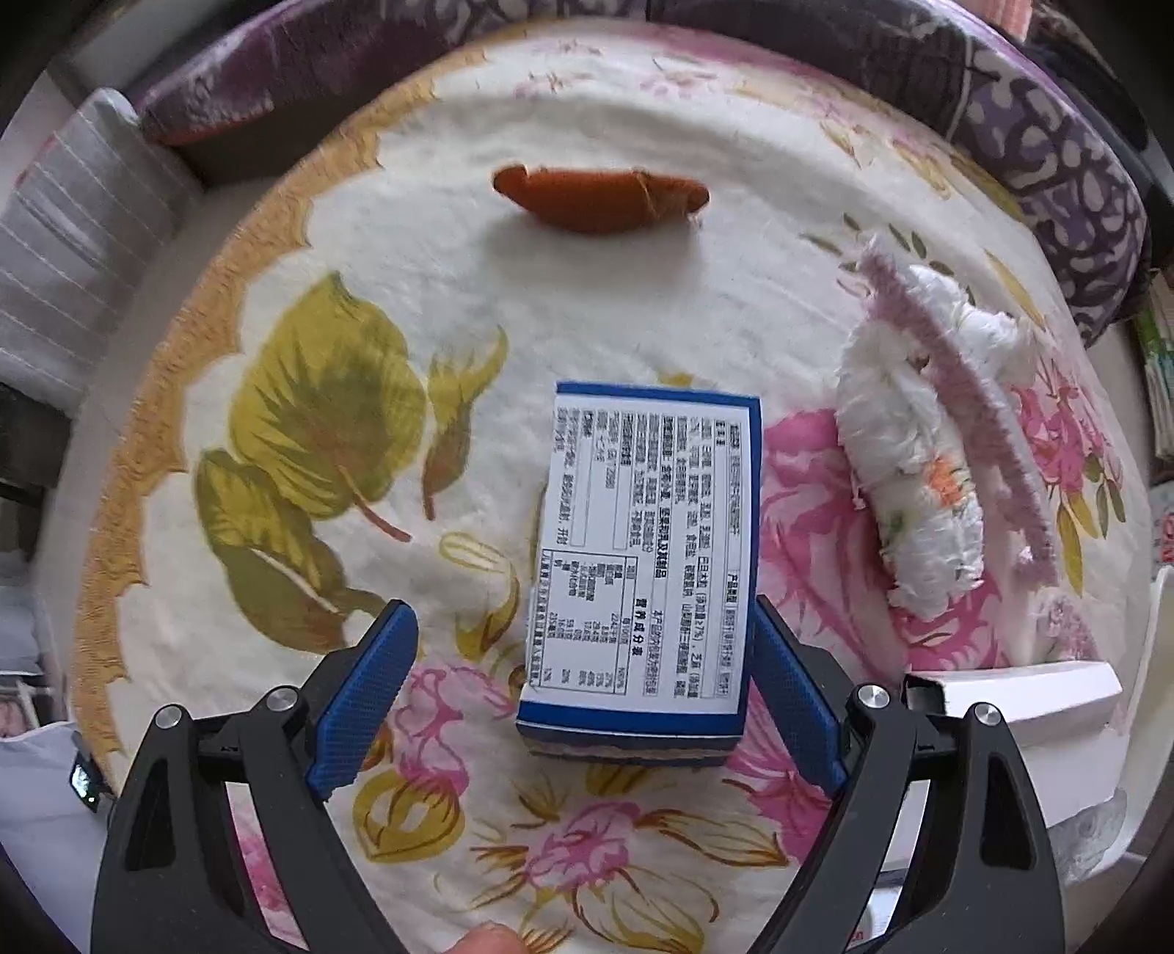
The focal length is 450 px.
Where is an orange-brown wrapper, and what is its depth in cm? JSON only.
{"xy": [599, 197], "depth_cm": 13.7}
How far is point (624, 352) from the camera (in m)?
0.139
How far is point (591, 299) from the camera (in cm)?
14.4
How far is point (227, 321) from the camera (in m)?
0.164
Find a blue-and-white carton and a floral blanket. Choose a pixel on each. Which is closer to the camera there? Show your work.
Blue-and-white carton: pixel (643, 558), depth: about 10.7 cm
Floral blanket: pixel (353, 456), depth: about 13.9 cm
Depths: 10.7 < 13.9
Answer: blue-and-white carton
